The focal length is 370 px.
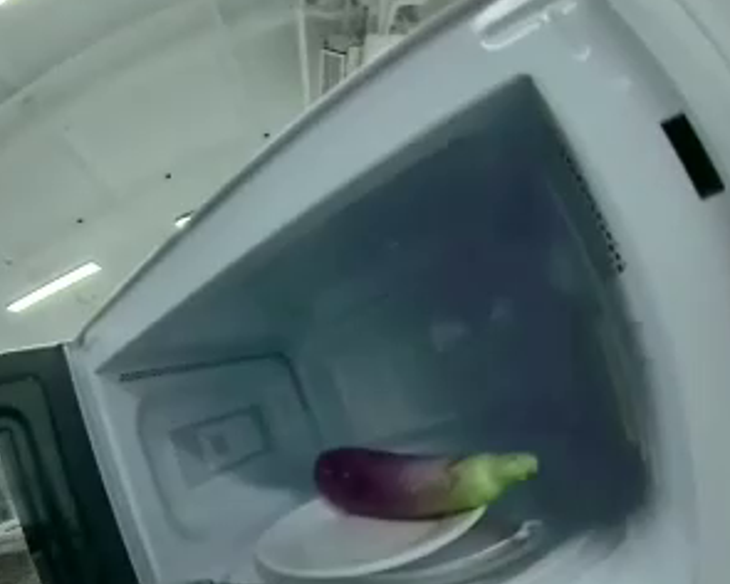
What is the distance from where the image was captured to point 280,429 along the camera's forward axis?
0.394m

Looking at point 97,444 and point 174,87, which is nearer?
point 97,444

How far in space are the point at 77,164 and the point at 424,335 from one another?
11.499 ft

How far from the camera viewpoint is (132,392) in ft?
0.735

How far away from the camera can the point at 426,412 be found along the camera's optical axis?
39.2 cm

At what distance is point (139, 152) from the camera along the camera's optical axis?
295.2 cm

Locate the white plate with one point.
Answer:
[340,545]

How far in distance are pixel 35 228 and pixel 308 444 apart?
4007 mm

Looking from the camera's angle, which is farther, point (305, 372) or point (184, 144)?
point (184, 144)

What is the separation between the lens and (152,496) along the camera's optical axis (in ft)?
0.652

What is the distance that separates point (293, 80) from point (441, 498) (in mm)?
3644

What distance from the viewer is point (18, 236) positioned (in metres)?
2.720

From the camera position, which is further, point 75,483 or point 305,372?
point 305,372

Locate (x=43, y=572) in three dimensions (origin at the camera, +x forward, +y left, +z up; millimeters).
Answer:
(128, 189, -172)

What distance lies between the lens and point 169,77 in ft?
8.305

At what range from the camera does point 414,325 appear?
0.391 metres

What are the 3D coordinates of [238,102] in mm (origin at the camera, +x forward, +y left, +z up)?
(3138, 966, 1693)

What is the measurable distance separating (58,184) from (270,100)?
2.043 m
